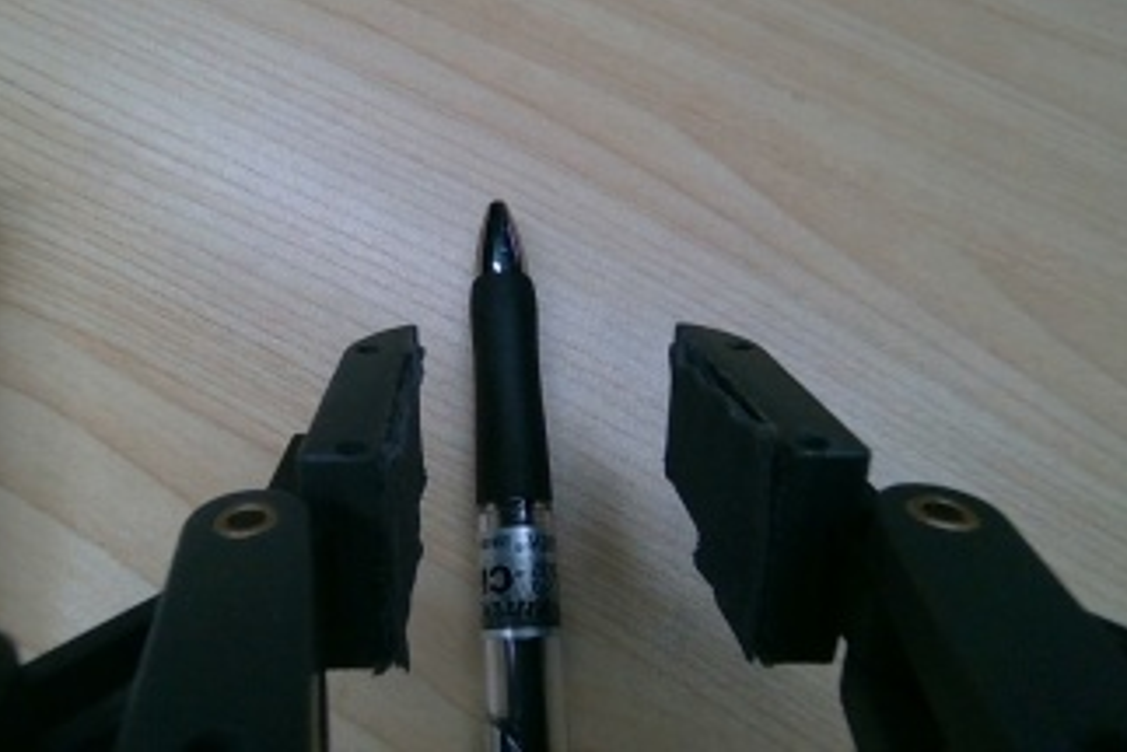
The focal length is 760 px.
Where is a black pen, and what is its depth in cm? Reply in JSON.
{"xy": [516, 529], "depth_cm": 11.4}
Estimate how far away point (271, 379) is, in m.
0.131
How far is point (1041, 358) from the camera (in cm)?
13.5
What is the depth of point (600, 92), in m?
0.156
